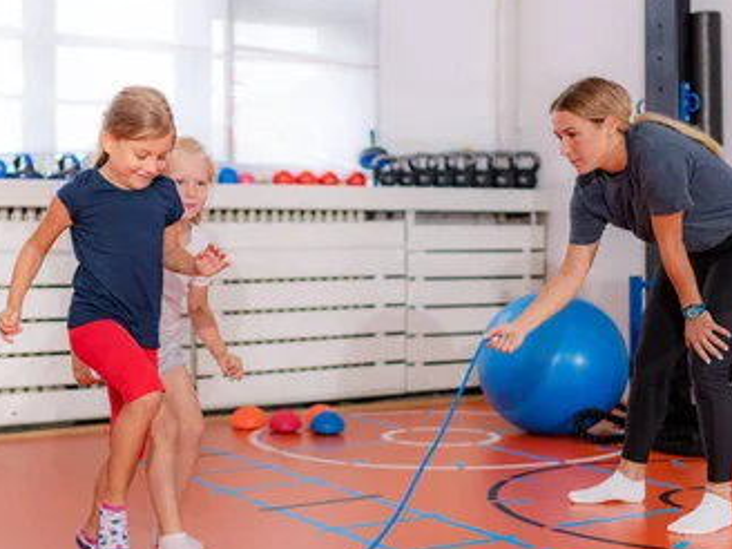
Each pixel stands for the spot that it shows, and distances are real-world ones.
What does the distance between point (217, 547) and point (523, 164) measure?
12.3 ft

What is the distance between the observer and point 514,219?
616 centimetres

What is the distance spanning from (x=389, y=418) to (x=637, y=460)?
6.13ft

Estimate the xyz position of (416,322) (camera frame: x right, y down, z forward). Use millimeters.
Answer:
(235, 225, 5732)

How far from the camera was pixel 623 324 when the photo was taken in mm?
5766

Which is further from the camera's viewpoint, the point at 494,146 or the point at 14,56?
the point at 494,146

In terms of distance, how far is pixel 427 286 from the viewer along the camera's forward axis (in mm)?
5748

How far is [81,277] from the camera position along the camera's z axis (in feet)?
8.53

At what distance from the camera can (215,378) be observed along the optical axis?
5.20m

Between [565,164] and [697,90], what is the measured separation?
3.83 ft

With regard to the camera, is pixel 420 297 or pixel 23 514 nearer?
pixel 23 514

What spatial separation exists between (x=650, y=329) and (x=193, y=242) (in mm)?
1265

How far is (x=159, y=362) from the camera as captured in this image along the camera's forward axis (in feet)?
9.62

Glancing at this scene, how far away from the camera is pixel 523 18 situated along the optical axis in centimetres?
627

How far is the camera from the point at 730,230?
318cm

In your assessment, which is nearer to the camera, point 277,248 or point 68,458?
point 68,458

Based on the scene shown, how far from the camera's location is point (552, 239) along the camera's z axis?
6.13 metres

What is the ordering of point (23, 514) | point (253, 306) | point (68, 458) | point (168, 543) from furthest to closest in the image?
point (253, 306) > point (68, 458) > point (23, 514) > point (168, 543)

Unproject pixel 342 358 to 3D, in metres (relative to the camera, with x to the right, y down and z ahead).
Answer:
(-0.11, 0.38, 5.52)

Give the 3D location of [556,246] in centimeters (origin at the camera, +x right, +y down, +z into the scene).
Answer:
(95, -14, 609)

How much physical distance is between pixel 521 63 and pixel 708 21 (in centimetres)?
143

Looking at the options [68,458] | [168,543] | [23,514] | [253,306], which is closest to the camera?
[168,543]

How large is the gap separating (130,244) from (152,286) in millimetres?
111
